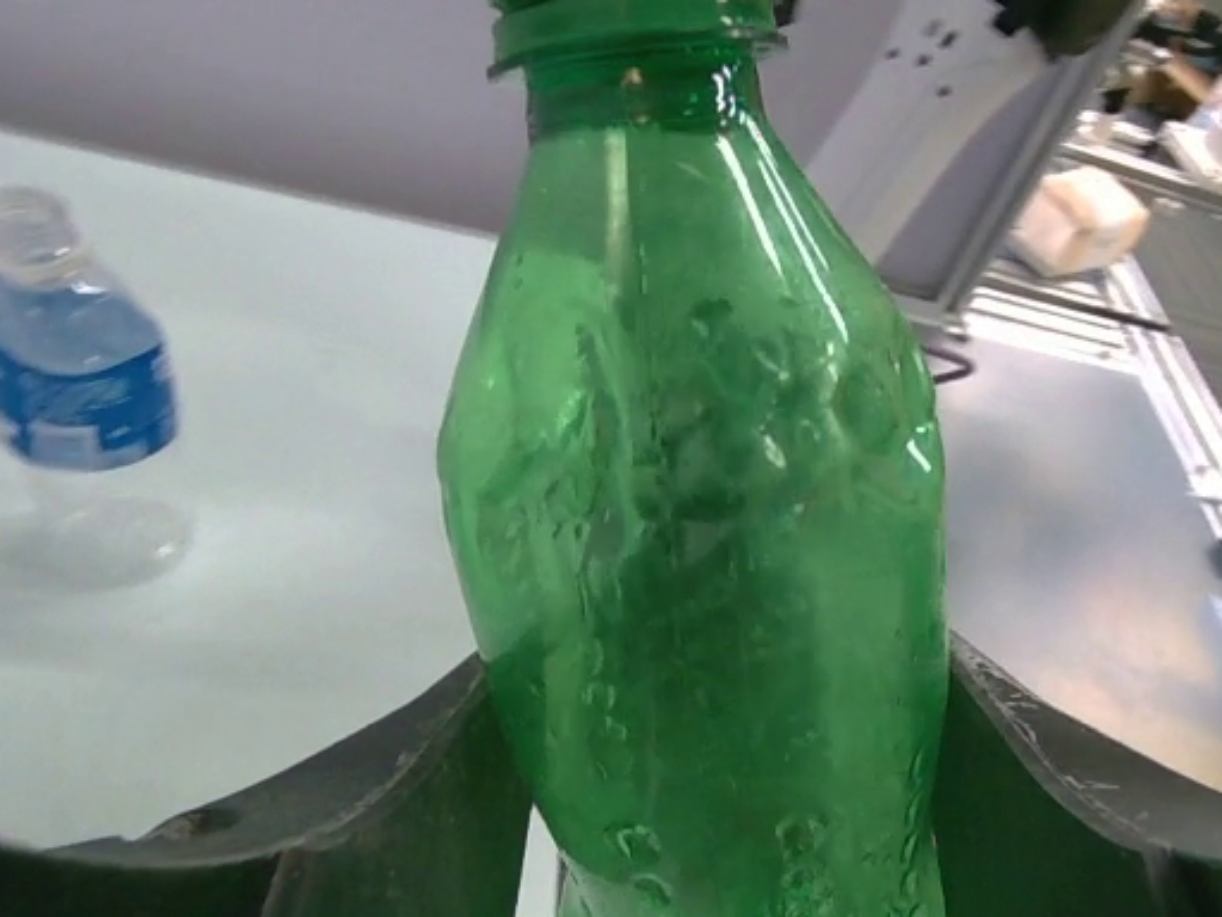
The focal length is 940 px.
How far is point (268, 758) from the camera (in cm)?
44.1
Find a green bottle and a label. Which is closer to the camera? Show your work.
Green bottle: at (693, 462), depth ~ 9.8 cm
Label: at (94, 421), depth ~ 38.4 cm
Depths: 9.8 < 38.4
Closer: green bottle
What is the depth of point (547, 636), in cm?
11.0
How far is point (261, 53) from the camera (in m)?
0.693
